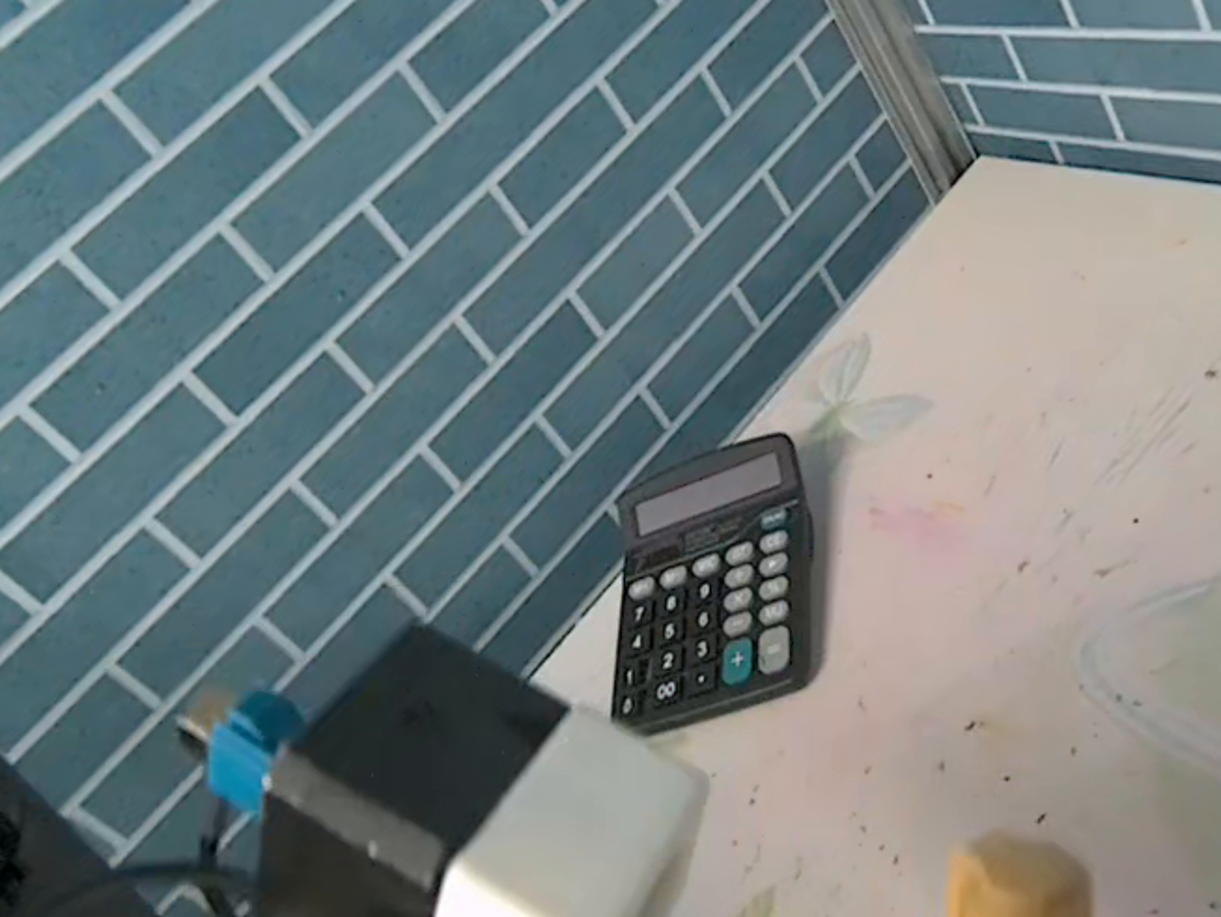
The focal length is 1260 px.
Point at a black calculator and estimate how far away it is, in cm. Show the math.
Location: (708, 617)
Opposite edges: (715, 452), (715, 714)
Span in the image = 714 - 452 = 262 px
Actual span: about 14.6 cm
Distance from the camera = focal length * actual span / span in the image = 1260 * 14.6 / 262 = 70.2 cm
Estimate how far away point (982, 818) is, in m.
0.535
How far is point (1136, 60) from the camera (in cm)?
73.0
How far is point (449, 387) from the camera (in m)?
0.748
